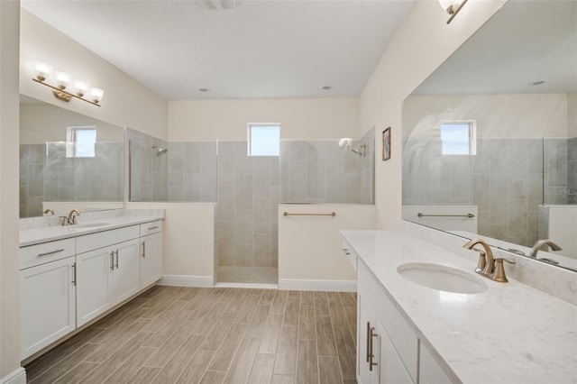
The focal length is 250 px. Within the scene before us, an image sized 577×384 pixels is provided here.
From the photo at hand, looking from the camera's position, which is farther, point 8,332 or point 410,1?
point 410,1

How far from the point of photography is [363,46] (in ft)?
8.49

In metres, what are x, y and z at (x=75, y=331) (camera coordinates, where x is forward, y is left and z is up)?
(2.04, 1.72, -1.13)

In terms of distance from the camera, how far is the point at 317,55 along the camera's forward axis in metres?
2.76

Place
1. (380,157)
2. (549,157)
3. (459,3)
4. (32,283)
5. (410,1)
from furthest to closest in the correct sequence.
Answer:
1. (380,157)
2. (410,1)
3. (32,283)
4. (459,3)
5. (549,157)

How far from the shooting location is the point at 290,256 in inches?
122

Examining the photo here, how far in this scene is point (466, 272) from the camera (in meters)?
1.06

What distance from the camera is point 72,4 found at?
79.5 inches

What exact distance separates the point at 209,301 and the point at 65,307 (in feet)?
4.04

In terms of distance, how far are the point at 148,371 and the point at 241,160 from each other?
10.0 ft

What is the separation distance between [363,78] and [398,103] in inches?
49.7

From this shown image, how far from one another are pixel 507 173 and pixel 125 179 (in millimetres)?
3734

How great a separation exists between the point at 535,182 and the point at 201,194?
11.3 feet

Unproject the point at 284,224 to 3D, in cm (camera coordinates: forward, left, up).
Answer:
(312, 5, -41)

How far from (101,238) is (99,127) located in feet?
4.38

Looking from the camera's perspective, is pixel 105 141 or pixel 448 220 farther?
pixel 105 141

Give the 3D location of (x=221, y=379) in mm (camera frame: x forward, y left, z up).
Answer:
(1588, 422, -1182)

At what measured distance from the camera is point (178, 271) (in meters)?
3.25

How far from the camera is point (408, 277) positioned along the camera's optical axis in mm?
1188

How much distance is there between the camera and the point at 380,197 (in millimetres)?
2812

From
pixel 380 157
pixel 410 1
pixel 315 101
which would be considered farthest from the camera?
pixel 315 101

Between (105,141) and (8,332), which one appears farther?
(105,141)

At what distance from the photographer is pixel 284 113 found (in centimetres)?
408
